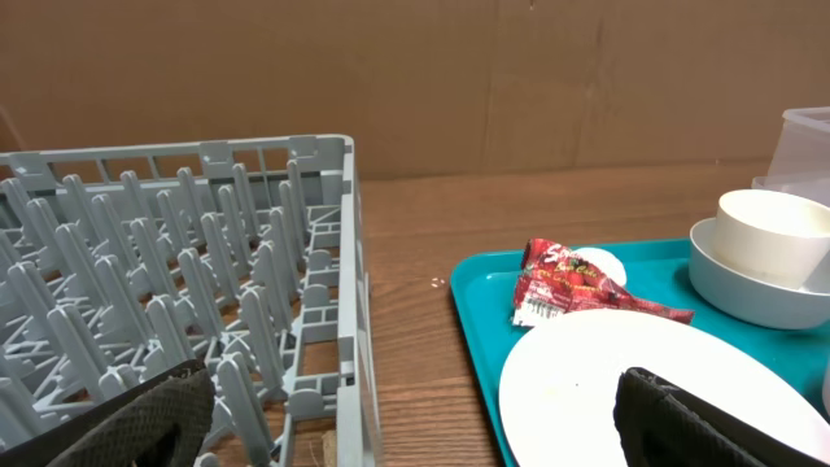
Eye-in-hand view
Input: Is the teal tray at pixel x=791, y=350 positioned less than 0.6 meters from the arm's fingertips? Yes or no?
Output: yes
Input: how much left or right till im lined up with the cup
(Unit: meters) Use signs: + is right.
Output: 0.254
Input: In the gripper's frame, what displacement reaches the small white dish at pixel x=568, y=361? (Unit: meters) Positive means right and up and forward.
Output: [0.109, -0.139, 0.158]
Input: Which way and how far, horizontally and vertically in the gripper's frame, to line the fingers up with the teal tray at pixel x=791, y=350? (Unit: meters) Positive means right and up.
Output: [0.285, -0.146]
